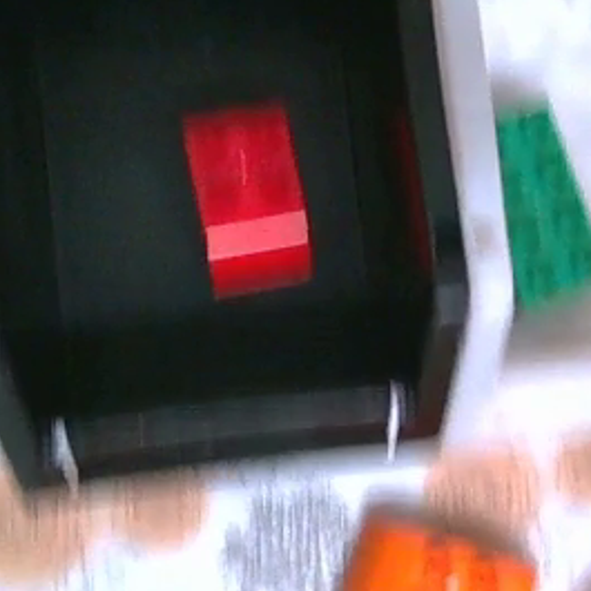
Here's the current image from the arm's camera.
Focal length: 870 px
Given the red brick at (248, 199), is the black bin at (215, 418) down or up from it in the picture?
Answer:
down
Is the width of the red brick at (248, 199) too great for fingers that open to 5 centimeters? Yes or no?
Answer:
no
